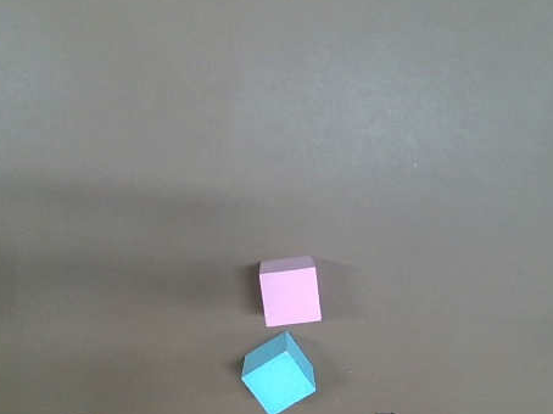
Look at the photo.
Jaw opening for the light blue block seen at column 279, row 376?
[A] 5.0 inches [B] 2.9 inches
B
